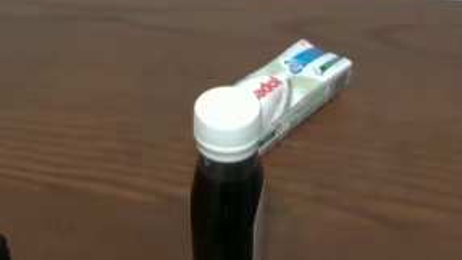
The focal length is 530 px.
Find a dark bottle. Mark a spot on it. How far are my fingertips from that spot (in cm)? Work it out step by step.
Where the fingertips would meet: at (243, 256), depth: about 9.5 cm
Dark bottle: at (230, 171), depth: about 23.4 cm
Ahead = object depth - fingertip depth = 23.4 - 9.5 = 13.9 cm
Right of the fingertips: about -0.7 cm
Down from the fingertips: about 1.1 cm
Distance = sqrt(ahead^2 + right^2 + down^2) = sqrt(13.9^2 + (-0.7)^2 + 1.1^2) = 14.0 cm
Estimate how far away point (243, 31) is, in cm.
52.3
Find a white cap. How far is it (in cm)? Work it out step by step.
Pixel: (230, 123)
Edge pixels: (227, 88), (227, 160)
Size in pixels = 160 - 88 = 72 px
Physical size: about 3.2 cm
Distance from the camera = focal length * physical size / size in pixels = 530 * 3.2 / 72 = 23.6 cm
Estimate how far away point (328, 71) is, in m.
0.418
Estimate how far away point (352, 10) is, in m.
0.571
